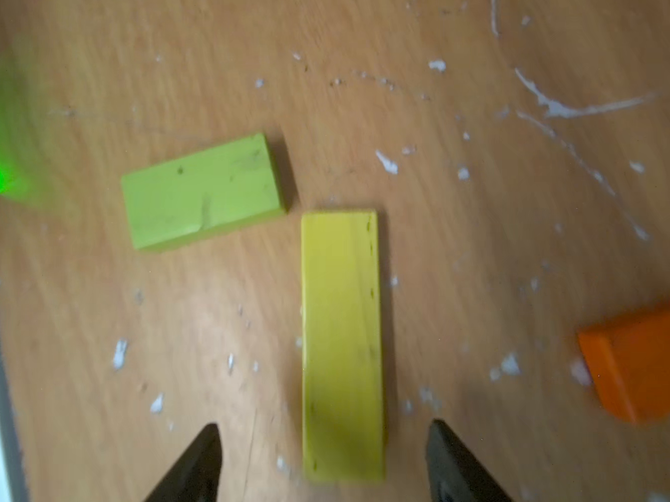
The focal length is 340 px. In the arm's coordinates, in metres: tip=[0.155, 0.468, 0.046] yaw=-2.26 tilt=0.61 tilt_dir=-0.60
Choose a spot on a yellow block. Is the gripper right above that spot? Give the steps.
Yellow block: at (342, 341)
Where the gripper would land: (320, 415)
Error right in the picture ≈ 0.008 m
Error up in the picture ≈ 0.023 m
Picture right, in the arm's axes = (cos(yaw), sin(yaw)) = (cos(-2.26), sin(-2.26)) = (-0.636, -0.772)
Picture up, in the arm's axes = (-sin(yaw), cos(yaw)) = (0.772, -0.636)
Move = error right × picture right + error up × picture up = 0.008 × (-0.636, -0.772) + 0.023 × (0.772, -0.636) = (0.013, -0.021) m
Goal = tip + move = (0.155, 0.468) + (0.013, -0.021) = (0.168, 0.447) m
Length of the move = √(0.013² + (-0.021)²) = 0.025 m
Lined up (within 0.02 m)? 0.025 ≥ 0.02, so no
